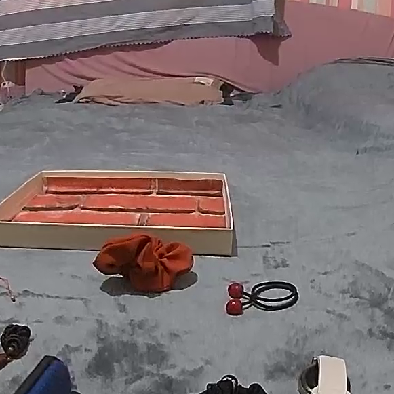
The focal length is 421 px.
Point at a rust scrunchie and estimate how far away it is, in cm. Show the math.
Location: (145, 262)
Opposite edges: (99, 251), (185, 273)
Size in pixels = √((185 − 99)² + (273 − 251)²) = 89 px
Physical size ≈ 9.2 cm
Distance from the camera = focal length × physical size ÷ size in pixels = 421 × 9.2 ÷ 89 = 43.5 cm
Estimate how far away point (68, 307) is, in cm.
38.2
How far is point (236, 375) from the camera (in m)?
0.33
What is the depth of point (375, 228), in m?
0.60
